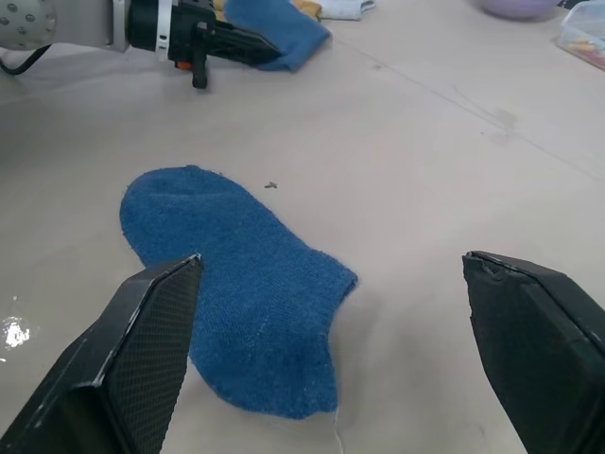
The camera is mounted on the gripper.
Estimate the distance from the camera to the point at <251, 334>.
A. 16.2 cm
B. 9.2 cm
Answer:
A.
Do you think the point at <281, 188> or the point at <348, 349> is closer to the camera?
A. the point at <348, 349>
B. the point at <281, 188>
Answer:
A.
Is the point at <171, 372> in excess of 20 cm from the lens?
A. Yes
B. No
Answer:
B.
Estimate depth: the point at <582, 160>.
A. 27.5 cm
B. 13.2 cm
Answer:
A.
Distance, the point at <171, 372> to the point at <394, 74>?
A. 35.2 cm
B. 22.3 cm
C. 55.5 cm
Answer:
A.
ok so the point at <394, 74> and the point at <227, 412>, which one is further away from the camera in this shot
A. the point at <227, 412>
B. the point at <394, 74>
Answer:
B.
